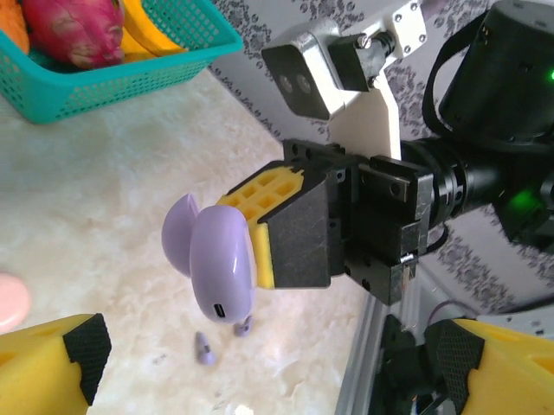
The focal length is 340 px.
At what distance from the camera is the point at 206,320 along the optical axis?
0.373 metres

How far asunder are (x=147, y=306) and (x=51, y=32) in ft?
1.033

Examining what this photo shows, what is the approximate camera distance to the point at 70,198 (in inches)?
13.70

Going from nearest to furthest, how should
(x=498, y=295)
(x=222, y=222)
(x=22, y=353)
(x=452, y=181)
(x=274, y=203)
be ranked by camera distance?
(x=22, y=353) < (x=222, y=222) < (x=274, y=203) < (x=452, y=181) < (x=498, y=295)

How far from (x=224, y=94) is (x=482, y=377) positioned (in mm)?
613

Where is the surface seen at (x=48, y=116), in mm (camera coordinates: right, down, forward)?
(-234, -99, 355)

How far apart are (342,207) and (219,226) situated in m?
0.076

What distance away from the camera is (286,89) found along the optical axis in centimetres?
17.9

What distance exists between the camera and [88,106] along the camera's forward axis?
0.396 m

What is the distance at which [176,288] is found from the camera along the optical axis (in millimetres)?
370

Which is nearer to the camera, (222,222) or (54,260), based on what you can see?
(222,222)

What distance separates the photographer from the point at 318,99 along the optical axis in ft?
0.526

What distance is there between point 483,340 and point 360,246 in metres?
0.102

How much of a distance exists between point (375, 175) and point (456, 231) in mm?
616

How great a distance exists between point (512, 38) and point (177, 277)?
0.346 m

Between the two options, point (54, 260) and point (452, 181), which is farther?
point (54, 260)

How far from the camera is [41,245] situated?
310mm

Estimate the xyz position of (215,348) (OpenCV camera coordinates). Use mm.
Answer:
(-59, 148, 363)

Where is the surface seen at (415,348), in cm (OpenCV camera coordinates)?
(20.4, 19.6, 47.7)

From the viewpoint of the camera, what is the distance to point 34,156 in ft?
1.138

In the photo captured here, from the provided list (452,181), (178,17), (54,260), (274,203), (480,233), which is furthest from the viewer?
(480,233)

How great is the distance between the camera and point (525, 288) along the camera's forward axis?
0.692m

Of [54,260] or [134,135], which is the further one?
[134,135]
